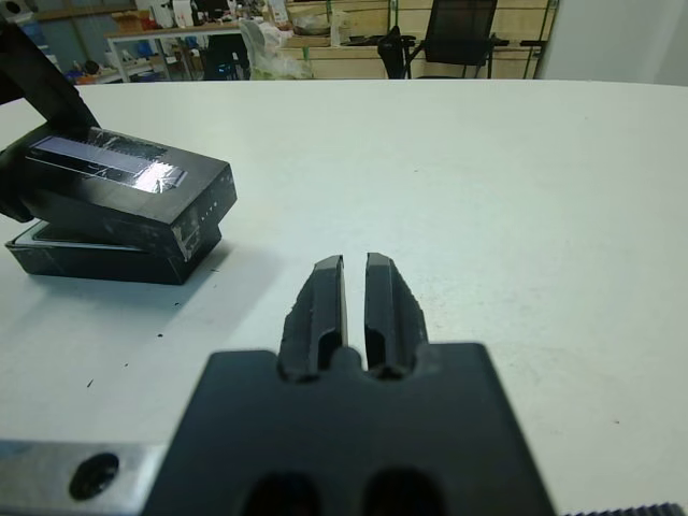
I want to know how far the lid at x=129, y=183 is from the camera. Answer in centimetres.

15.6 cm

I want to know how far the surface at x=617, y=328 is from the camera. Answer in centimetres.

14.3 cm

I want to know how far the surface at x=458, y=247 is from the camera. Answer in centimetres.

19.4 cm

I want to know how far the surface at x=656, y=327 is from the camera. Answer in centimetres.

14.3 cm

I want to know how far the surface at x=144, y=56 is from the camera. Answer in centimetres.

399.0 cm

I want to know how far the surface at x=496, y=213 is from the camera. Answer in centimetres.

22.2 cm

